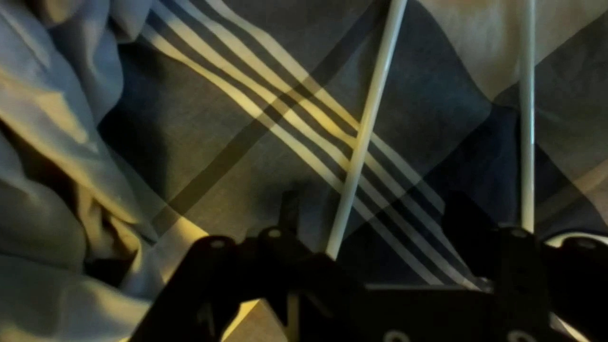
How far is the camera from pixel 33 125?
10.3 centimetres

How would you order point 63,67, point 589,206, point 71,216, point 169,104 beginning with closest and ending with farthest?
point 63,67
point 71,216
point 169,104
point 589,206

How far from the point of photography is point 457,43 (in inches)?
6.66

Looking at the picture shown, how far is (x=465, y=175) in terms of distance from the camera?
0.189 meters

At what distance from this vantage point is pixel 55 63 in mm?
101

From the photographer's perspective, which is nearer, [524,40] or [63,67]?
[63,67]

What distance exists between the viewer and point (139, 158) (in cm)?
16.5

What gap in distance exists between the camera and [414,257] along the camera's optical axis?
0.650 feet

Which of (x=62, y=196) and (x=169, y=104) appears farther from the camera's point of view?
(x=169, y=104)

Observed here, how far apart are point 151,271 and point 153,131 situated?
6.3 centimetres

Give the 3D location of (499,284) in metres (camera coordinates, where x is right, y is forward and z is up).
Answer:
(0.049, 0.088, -0.028)

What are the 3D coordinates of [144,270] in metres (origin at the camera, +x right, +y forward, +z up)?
(-0.065, 0.141, -0.039)

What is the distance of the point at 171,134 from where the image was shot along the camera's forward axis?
164 millimetres

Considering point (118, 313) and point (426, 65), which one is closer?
point (118, 313)

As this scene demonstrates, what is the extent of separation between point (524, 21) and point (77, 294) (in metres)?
0.220

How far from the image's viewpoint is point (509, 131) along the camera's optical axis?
185mm

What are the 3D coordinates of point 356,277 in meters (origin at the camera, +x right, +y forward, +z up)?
(0.029, 0.198, -0.060)

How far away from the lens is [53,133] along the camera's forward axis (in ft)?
0.356

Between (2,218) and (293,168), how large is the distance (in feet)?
0.369

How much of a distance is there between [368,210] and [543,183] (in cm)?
10.1

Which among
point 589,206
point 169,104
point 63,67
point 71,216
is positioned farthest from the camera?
point 589,206

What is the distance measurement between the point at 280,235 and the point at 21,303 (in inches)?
3.12
